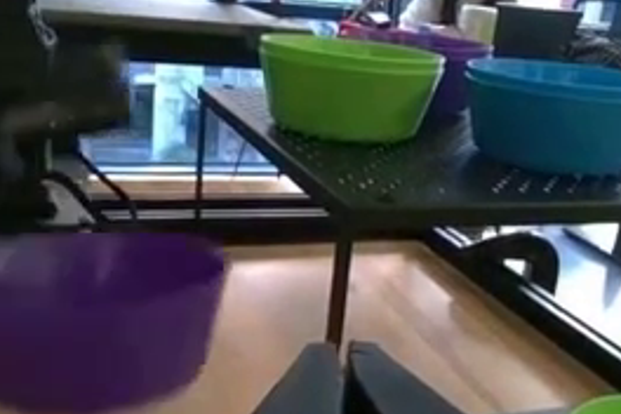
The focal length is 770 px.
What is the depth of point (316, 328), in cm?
54.0
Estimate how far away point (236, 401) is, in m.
0.44
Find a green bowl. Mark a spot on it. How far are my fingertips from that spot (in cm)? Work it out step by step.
Where the fingertips would meet: at (348, 376), depth ≈ 10.9 cm
Green bowl: at (342, 99), depth ≈ 45.8 cm
Forward = object depth - fingertip depth = 45.8 - 10.9 = 34.9 cm
Right of the fingertips ≈ 3.0 cm
Down from the fingertips ≈ -10.6 cm
Distance = √(forward² + right² + down²) = √(34.9² + 3.0² + (-10.6)²) = 36.6 cm
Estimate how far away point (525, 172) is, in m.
0.45
